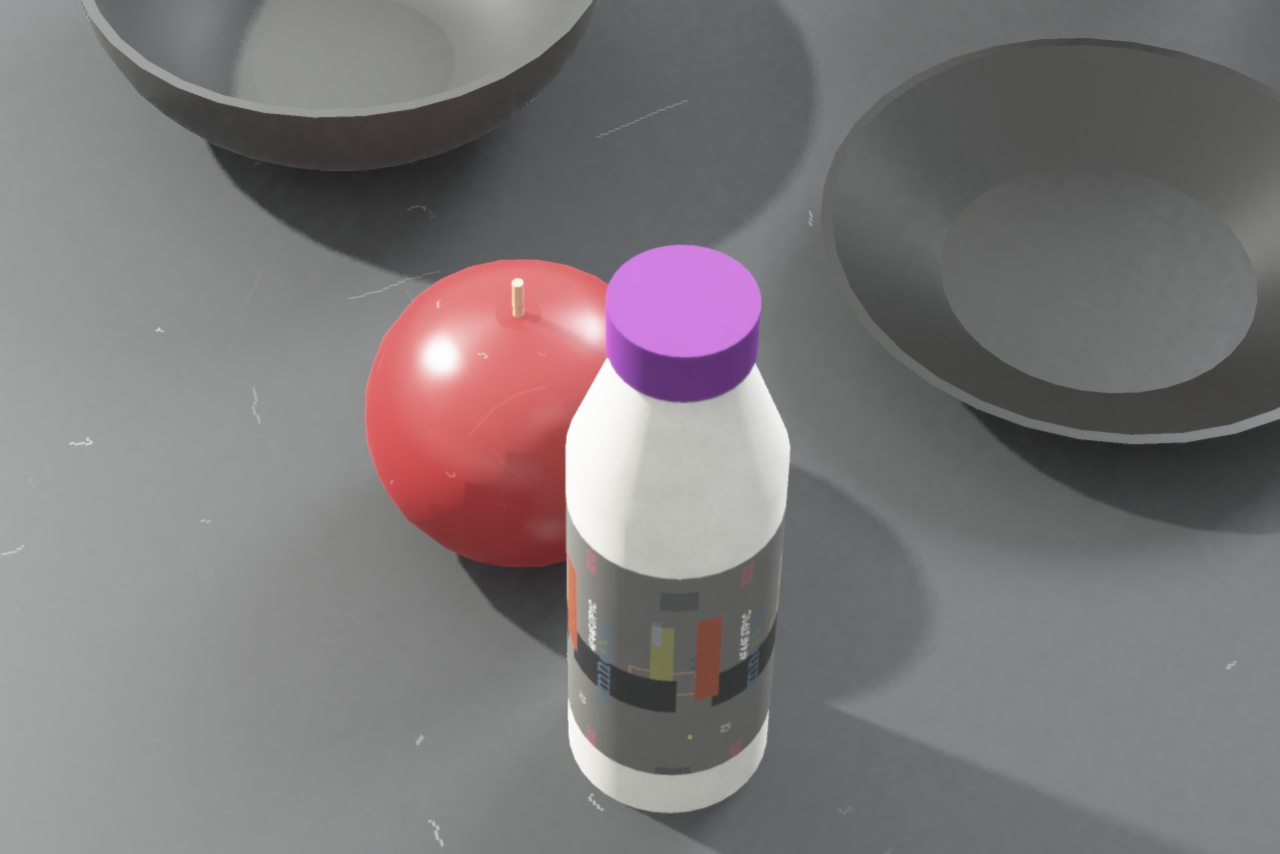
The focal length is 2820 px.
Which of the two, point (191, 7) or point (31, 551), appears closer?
point (31, 551)

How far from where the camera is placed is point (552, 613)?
2.208 ft

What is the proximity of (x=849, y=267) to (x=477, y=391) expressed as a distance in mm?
129

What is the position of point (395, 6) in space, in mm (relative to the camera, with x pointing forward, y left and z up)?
(813, 70, 121)

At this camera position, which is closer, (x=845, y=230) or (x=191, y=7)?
(x=845, y=230)

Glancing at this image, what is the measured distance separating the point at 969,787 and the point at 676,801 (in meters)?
0.067

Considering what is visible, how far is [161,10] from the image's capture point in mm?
791

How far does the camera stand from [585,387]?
0.638 metres

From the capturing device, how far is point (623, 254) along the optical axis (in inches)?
29.65

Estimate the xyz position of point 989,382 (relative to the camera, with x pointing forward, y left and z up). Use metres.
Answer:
(0.706, -0.088, 0.011)

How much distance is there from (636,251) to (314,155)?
3.53 inches

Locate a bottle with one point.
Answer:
(674, 537)

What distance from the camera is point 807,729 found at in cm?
65.2

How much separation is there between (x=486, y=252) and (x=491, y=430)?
0.420 feet

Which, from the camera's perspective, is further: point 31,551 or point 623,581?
point 31,551

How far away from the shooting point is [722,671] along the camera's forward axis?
0.600 meters

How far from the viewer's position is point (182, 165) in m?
0.773

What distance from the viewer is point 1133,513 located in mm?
696
